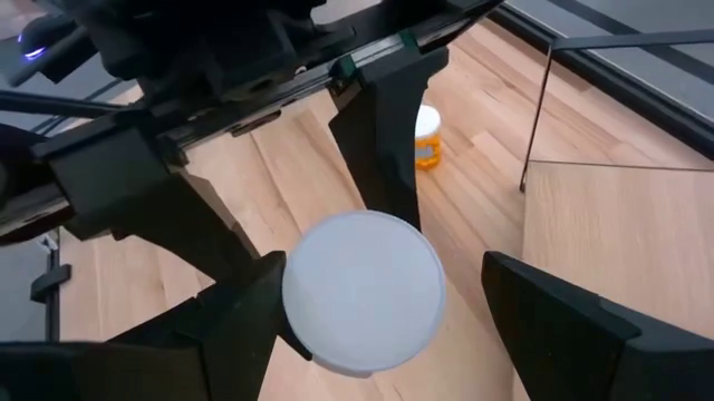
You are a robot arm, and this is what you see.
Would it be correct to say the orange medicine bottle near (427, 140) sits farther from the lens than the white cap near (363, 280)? yes
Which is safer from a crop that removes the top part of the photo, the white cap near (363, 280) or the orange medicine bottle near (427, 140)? the white cap
